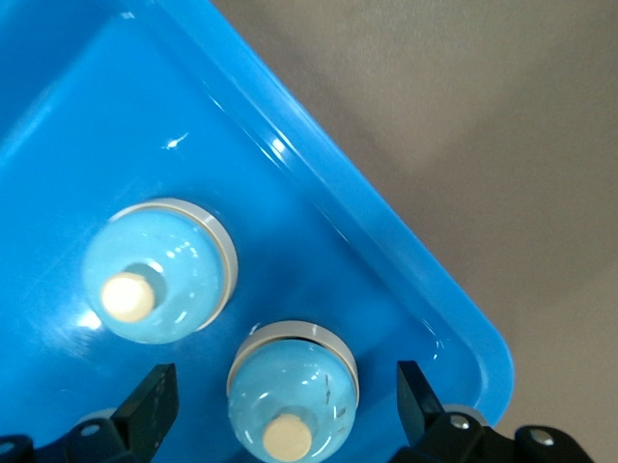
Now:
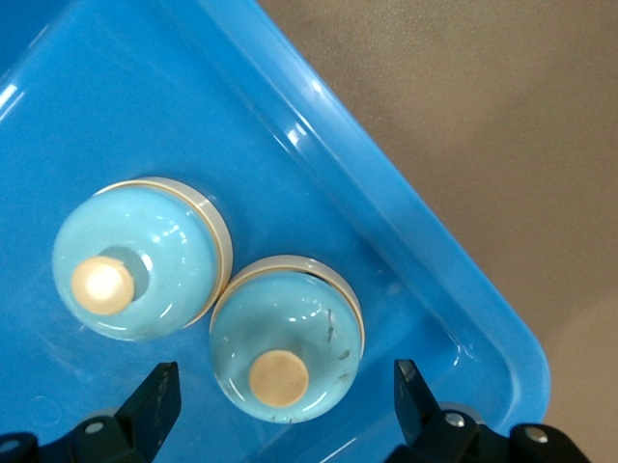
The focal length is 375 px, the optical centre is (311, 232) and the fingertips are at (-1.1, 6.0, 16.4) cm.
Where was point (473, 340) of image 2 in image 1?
[449, 338]
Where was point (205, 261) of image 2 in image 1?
[213, 273]
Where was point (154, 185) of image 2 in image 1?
[167, 207]
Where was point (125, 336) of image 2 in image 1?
[143, 339]
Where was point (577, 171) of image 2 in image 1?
[541, 185]
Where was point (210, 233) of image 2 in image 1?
[216, 247]
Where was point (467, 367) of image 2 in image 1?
[445, 359]
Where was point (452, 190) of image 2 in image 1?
[429, 203]
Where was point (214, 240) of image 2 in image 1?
[220, 252]
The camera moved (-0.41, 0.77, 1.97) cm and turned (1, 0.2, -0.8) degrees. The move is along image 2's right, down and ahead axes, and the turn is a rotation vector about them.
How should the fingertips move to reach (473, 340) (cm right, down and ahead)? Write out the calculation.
Same point in image 1: (449, 338)
Lens distortion: small
With the camera's turn undone = (449, 338) rotated by (-1, -0.2, 0.8) degrees = (447, 347)
Parallax in x = 447 - 473 = -26 px
Pixels from centre = 447 - 311 = 136 px
Depth = (focal length * move right - pixels from centre * move ahead) / parallax = (375 * (-0.41) - 136 * 1.97) / (-26) = (-153.75 - 267.92) / (-26) = -421.67 / (-26) = 16.2 cm
Right of the camera = (x - centre x) * depth / focal length = (473 - 311) * 16.2 / 375 = 7.0 cm
Down from the camera = (y - centre y) * depth / focal length = (340 - 232) * 16.2 / 375 = 4.7 cm
Offset = (right, down, depth) - fingertips = (7.0, 4.7, 16.2) - (-1.1, 6.0, 16.4) = (8.1, -1.3, -0.2) cm
Between the fingers? no
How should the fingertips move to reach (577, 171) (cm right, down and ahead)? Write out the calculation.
Same point in image 1: (541, 185)
Lens distortion: small
With the camera's turn undone = (541, 185) rotated by (-1, -0.2, 0.8) degrees = (539, 195)
Parallax in x = 539 - 577 = -38 px
Pixels from centre = 539 - 311 = 228 px
Depth = (focal length * move right - pixels from centre * move ahead) / parallax = (375 * (-0.41) - 228 * 1.97) / (-38) = (-153.75 - 449.16) / (-38) = -602.91 / (-38) = 15.9 cm
Right of the camera ≈ 11.5 cm
Down from the camera ≈ -2.7 cm
Offset = (right, down, depth) - fingertips = (11.5, -2.7, 15.9) - (-1.1, 6.0, 16.4) = (12.6, -8.7, -0.5) cm
Between the fingers? no
